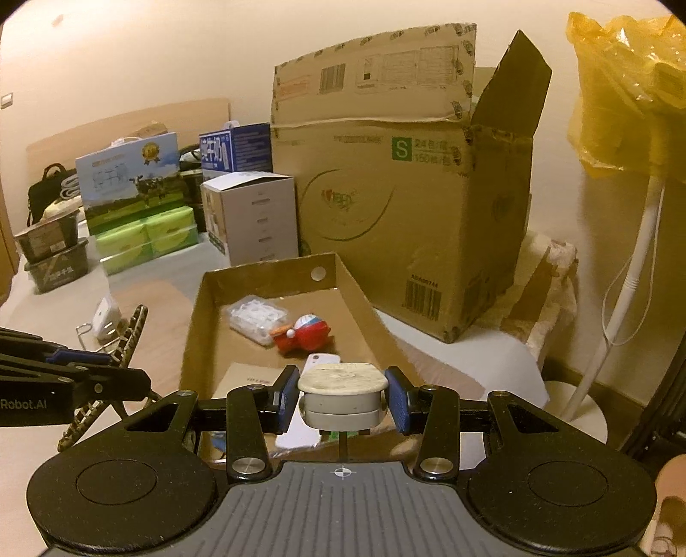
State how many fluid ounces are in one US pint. There are 16 US fluid ounces in one US pint.
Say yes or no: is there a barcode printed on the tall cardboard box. Yes, the tall cardboard box has a barcode printed on it.
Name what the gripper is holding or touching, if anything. A rounded cream-and-white object
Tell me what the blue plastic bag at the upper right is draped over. The plastic bag there is yellow, not blue, and it is draped over the top of a white pole.
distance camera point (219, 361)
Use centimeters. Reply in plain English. 38.0 cm from the camera.
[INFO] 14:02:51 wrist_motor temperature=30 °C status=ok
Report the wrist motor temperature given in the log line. The wrist motor temperature is 30 °C.
